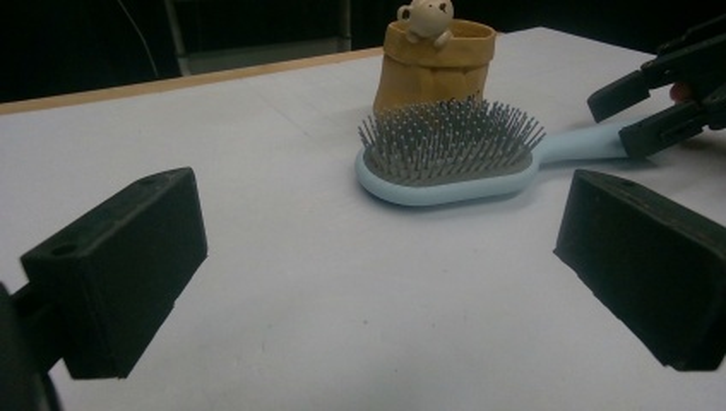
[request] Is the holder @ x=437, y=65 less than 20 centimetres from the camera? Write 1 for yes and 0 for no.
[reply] 0
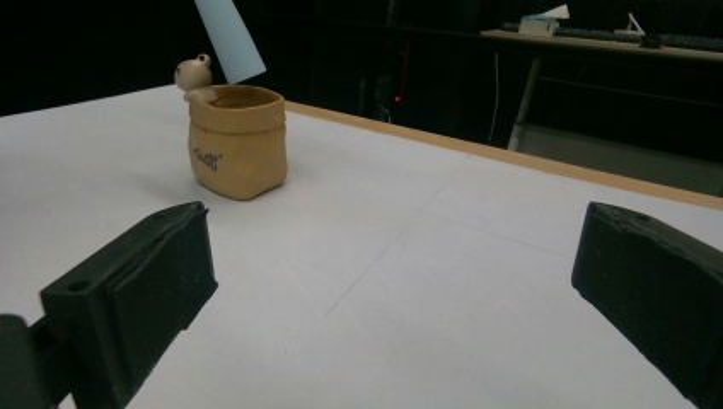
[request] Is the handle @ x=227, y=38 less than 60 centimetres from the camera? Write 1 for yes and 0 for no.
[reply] 1
